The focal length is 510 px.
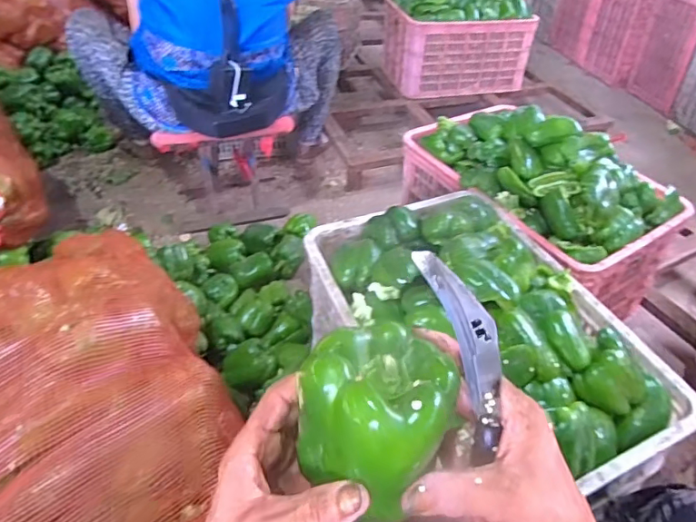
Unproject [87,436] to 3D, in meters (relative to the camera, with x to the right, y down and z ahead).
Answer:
(-0.318, 0.213, 0.691)

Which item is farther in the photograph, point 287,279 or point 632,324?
point 287,279

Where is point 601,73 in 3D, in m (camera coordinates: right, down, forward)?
(0.974, -0.721, 1.822)

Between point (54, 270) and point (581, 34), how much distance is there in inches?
77.24

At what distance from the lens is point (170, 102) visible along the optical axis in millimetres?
1141

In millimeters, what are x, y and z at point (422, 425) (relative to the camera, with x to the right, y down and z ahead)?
(41, 87, 281)

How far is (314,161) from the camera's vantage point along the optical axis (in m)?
1.61

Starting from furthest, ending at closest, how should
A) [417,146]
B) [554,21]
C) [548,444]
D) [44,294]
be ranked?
[554,21]
[417,146]
[44,294]
[548,444]

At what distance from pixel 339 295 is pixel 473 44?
1.20 m

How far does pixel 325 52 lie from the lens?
1.39 metres

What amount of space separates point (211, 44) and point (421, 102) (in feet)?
2.81

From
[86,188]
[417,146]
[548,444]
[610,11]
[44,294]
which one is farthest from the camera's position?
[610,11]

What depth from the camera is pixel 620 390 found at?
1.928ft

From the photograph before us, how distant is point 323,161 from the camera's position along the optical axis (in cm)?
161.1

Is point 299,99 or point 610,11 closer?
point 299,99

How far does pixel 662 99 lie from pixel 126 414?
1779mm

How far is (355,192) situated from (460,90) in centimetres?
53.5

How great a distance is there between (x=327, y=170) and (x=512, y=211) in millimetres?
831

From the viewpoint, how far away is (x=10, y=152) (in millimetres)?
1058

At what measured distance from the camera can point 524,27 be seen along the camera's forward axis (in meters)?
1.54

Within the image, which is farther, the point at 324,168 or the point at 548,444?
the point at 324,168

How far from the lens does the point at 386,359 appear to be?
0.979 ft

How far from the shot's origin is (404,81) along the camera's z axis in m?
1.68
